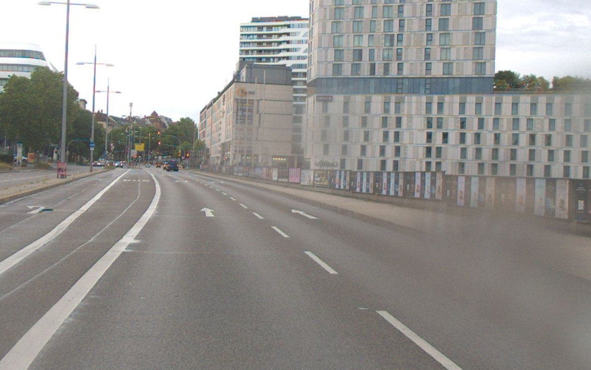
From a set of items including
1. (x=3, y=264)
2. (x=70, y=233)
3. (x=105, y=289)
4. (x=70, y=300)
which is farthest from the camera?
(x=70, y=233)

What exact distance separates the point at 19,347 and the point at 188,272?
16.8 ft

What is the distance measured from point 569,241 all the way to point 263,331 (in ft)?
37.4

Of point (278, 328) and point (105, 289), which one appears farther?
point (105, 289)

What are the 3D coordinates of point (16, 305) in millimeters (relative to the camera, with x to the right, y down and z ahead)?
(-3057, 1262, 8852)

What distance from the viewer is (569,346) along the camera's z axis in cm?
776

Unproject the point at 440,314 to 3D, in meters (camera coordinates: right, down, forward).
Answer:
(1.59, 1.35, 9.28)

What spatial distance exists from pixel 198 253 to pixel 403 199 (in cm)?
1734

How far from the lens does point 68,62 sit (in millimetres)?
59687

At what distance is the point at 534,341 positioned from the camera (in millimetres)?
7945

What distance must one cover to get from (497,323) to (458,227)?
12365mm

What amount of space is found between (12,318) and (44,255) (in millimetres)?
5840

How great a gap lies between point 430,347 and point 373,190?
27.4 meters

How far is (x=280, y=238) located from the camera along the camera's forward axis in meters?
18.5

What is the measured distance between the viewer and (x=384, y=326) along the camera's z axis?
8448 millimetres

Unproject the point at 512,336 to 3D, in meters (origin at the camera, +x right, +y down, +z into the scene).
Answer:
(2.06, 1.37, 8.11)

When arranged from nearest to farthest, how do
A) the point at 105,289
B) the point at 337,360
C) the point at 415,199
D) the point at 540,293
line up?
1. the point at 337,360
2. the point at 105,289
3. the point at 540,293
4. the point at 415,199

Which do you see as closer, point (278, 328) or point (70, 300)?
point (278, 328)

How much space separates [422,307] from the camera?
9.66 meters

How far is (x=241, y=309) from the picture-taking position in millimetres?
9112

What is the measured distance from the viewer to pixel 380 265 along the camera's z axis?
45.0 feet

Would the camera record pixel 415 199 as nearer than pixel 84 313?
No

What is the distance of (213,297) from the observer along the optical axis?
32.4 feet
